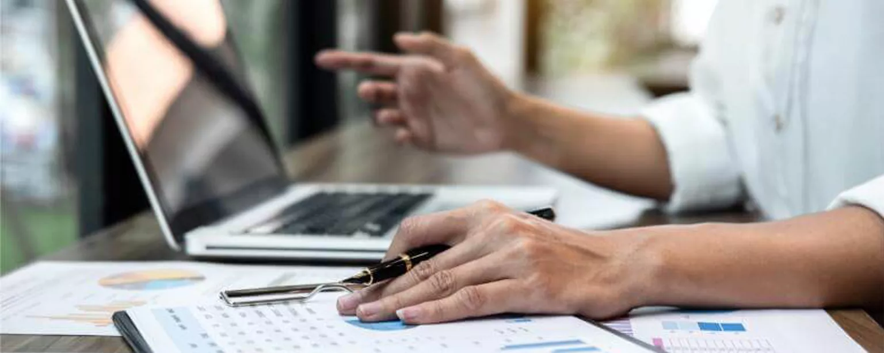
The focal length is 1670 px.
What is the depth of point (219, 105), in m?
1.434
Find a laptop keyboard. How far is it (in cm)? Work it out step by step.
Pixel: (343, 214)
Endpoints: (249, 230), (431, 195)
Size in pixels = √((431 - 249)² + (230 - 195)²) = 185 px
True size ≈ 15.0 cm
Distance = focal length · true size / size in pixels = 1670 · 15.0 / 185 = 135.4 cm
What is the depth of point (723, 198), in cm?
156.8
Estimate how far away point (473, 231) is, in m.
1.063
